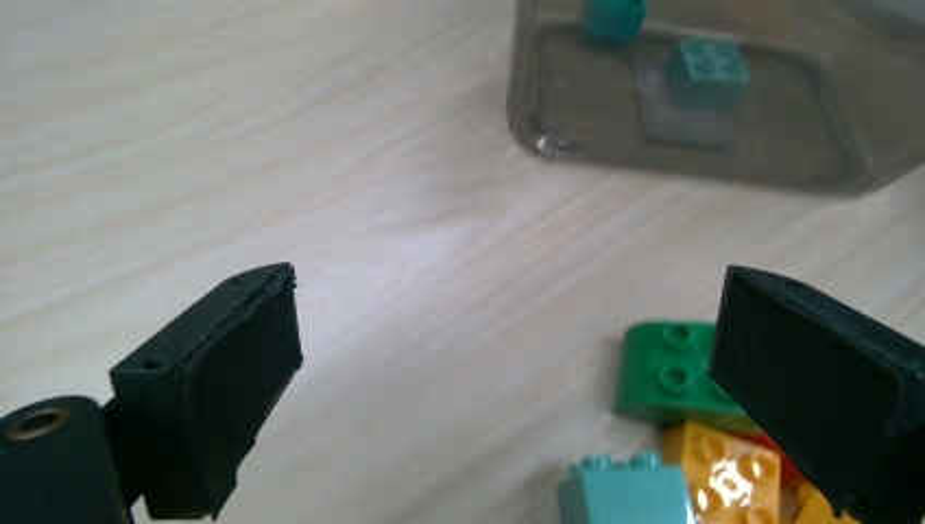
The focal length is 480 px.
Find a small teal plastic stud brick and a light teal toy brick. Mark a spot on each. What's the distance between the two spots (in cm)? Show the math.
Small teal plastic stud brick: pixel (707, 75), depth: about 25.8 cm
Light teal toy brick: pixel (611, 492), depth: about 13.7 cm
Offset in the image plane: about 19.2 cm
Depth offset = 25.8 - 13.7 = 12.1 cm
Distance = sqrt(offset in the image plane^2 + depth offset^2) = sqrt(19.2^2 + 12.1^2) = 22.7 cm
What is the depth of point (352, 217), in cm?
22.0
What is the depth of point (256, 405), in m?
0.078
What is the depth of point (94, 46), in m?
0.270
